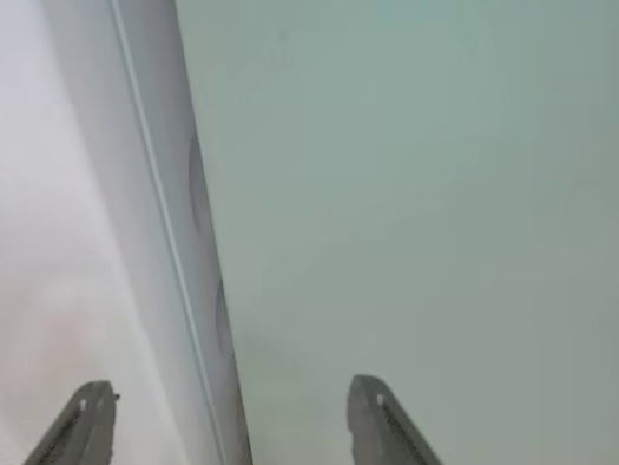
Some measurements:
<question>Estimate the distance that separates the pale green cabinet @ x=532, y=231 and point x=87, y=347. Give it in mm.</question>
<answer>191</answer>
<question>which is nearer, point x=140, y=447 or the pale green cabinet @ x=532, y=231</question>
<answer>pale green cabinet @ x=532, y=231</answer>
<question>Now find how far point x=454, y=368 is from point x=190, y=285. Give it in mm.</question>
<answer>123</answer>
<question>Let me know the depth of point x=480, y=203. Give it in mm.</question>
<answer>202</answer>
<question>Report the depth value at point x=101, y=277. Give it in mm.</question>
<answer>228</answer>
